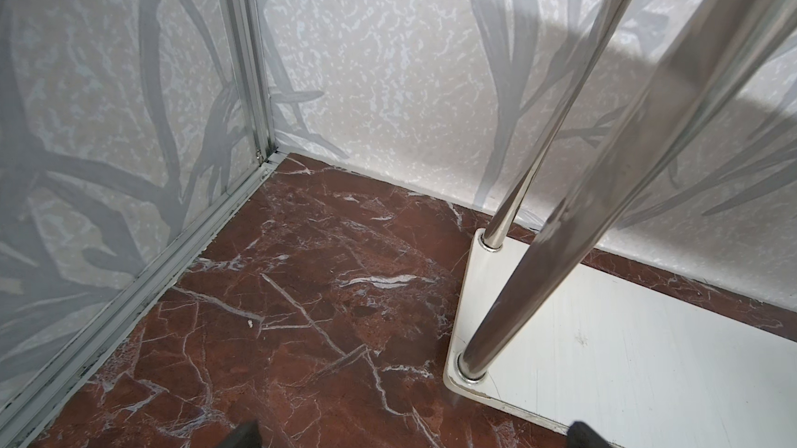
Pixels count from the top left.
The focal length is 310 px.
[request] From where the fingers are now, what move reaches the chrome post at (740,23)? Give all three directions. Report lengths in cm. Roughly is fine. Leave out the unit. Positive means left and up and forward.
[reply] [-9, 10, 4]
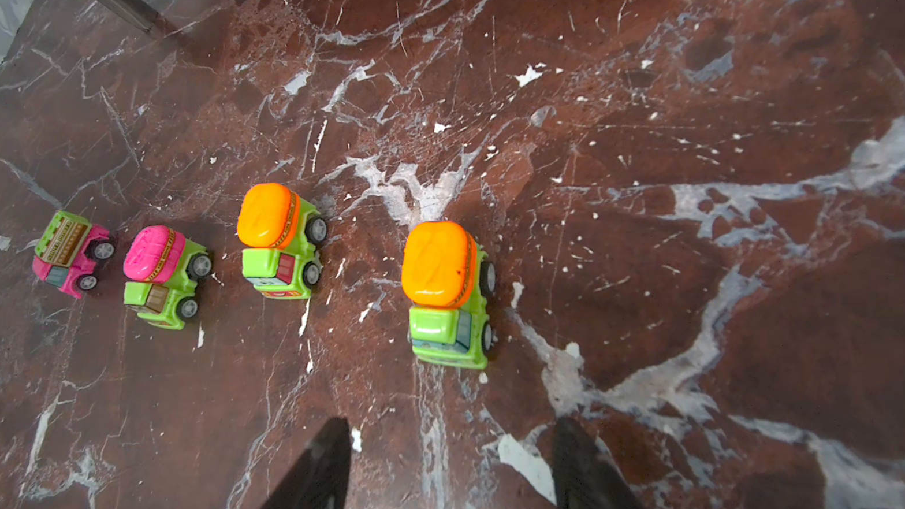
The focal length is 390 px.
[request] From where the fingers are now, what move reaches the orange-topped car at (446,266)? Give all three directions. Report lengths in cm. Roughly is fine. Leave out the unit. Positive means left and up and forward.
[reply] [0, 1, 5]
